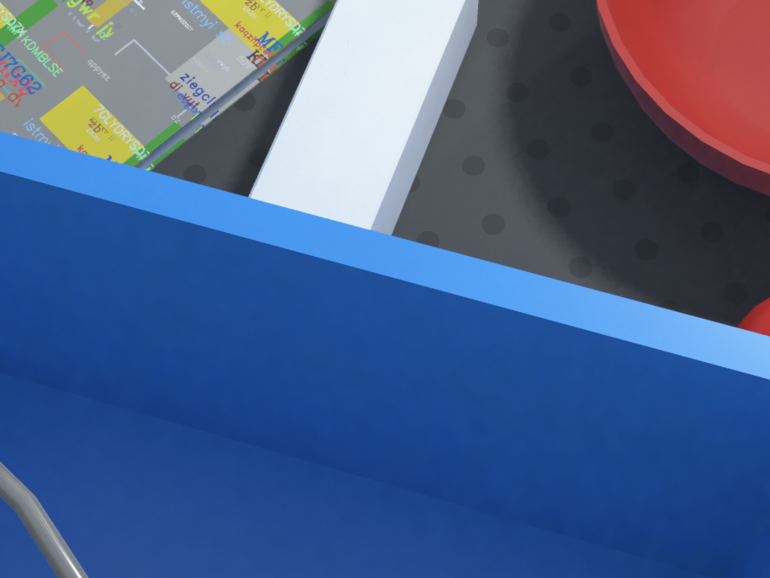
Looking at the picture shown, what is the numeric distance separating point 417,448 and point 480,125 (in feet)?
0.476

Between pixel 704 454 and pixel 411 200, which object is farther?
pixel 411 200

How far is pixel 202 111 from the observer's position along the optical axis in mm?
554

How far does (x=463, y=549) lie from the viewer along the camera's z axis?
19.66 inches

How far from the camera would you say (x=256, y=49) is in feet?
1.849

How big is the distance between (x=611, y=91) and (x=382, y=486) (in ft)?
0.547

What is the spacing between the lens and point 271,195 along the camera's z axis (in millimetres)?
506

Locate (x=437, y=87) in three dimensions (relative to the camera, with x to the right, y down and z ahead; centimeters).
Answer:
(1.8, -6.8, 53.8)

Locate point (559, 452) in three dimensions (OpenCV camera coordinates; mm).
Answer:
(47, 44, 429)

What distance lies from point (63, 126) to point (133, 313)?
0.475 feet

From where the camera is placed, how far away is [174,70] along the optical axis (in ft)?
1.839

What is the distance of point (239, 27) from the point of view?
0.567m

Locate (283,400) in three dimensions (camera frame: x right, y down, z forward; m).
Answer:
(-0.029, 0.032, 0.460)

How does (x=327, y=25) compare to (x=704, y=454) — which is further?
(x=327, y=25)

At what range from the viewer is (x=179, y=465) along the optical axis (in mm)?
512

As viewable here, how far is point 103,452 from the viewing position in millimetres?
514

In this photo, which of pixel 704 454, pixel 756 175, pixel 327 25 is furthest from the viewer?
pixel 327 25

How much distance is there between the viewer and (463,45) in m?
0.562

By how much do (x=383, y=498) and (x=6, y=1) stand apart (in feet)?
0.746

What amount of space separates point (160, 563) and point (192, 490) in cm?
2.5

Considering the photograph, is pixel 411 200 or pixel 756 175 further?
pixel 411 200

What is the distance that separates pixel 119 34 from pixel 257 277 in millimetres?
217

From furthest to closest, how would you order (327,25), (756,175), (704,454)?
(327,25)
(756,175)
(704,454)
